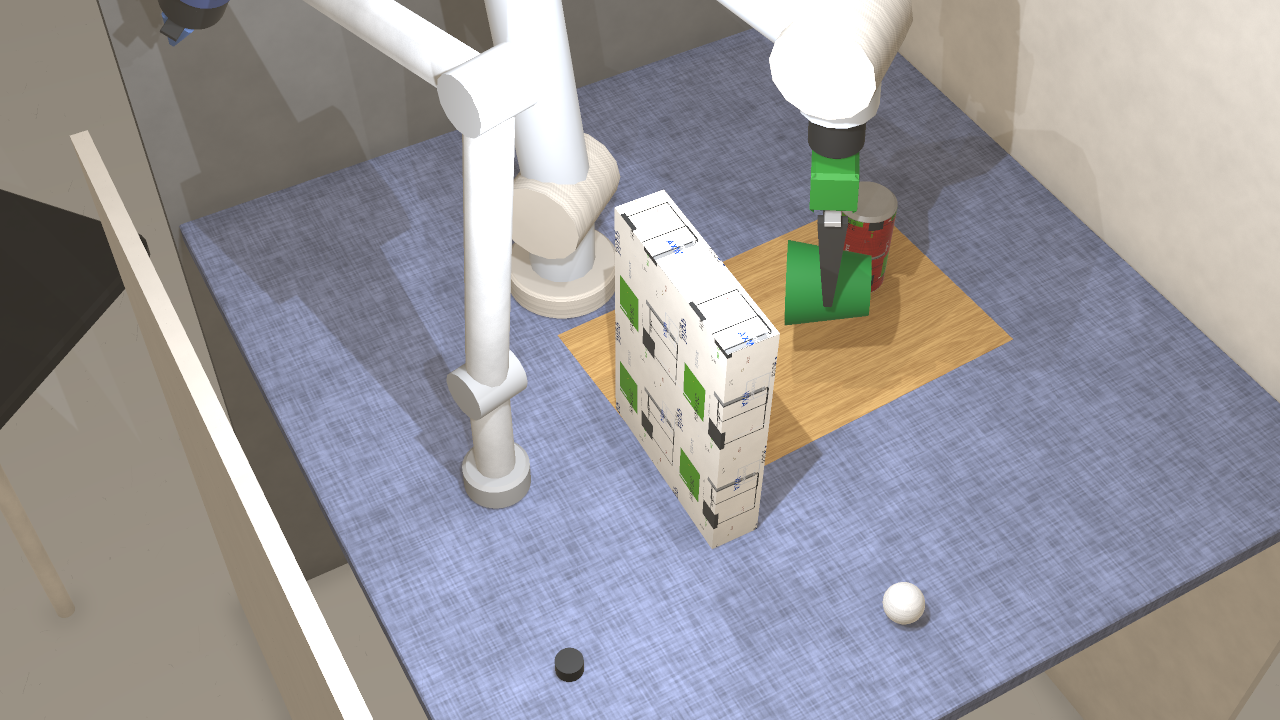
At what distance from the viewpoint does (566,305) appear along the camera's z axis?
165.8cm

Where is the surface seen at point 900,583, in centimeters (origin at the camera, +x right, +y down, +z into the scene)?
(24.7, 21.2, 141.0)

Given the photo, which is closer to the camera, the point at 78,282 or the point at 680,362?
the point at 680,362

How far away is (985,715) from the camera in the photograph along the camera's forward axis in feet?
7.343

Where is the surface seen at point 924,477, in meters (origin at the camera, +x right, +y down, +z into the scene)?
(0.294, 0.122, 1.536)

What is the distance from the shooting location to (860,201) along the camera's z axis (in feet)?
5.352

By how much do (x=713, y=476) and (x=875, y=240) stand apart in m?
0.392

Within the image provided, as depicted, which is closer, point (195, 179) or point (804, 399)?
point (804, 399)

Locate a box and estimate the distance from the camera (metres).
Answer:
[692,366], 1.339 metres

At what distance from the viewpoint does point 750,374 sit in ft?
4.238

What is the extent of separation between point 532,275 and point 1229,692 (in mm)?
1035

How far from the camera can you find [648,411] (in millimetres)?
1497

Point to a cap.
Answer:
[569,664]

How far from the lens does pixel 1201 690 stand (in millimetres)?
1939

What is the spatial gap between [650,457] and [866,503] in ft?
0.744

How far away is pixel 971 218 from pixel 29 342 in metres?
1.309

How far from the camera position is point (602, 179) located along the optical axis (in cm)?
160.0

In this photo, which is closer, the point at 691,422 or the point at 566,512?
the point at 691,422

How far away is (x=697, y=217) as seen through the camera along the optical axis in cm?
179.0
